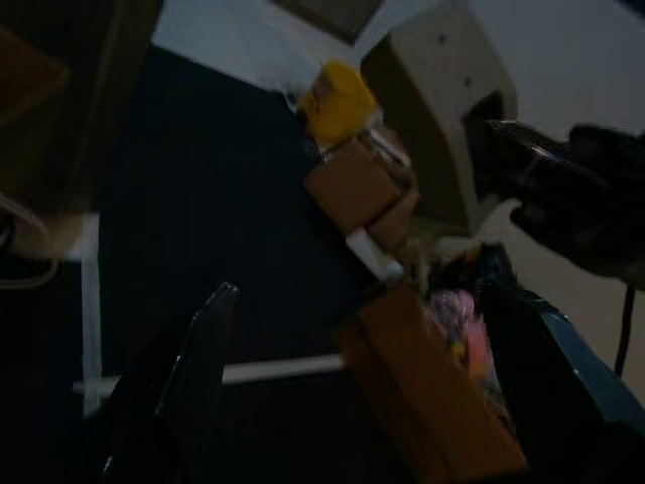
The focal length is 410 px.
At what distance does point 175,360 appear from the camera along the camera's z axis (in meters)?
0.075

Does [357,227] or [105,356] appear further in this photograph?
[357,227]

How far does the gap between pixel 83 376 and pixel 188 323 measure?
0.800 m

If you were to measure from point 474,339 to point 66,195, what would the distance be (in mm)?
929

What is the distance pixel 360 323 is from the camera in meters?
1.043

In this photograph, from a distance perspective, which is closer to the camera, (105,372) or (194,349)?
(194,349)

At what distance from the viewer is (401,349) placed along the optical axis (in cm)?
96.3

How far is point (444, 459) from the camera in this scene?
3.071 feet

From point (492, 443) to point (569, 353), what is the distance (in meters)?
0.960

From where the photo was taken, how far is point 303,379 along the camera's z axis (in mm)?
978

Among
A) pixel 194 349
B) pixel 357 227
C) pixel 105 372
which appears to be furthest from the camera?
pixel 357 227

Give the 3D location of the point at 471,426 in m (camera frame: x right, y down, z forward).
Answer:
(0.311, 0.408, 0.898)

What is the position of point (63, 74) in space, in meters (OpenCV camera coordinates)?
(-0.310, -0.193, 0.481)

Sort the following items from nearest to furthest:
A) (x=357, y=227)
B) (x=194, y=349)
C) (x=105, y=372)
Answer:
(x=194, y=349) < (x=105, y=372) < (x=357, y=227)

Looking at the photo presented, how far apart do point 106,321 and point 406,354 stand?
646 mm

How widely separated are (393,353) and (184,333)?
37.33 inches

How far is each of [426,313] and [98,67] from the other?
2.599ft

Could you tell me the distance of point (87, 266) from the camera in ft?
2.781

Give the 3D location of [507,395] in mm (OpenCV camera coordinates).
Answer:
(39, 35, 91)

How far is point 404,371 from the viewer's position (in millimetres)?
966

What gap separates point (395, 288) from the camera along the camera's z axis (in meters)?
0.970

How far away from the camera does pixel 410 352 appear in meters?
0.952

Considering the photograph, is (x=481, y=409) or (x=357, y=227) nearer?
(x=481, y=409)
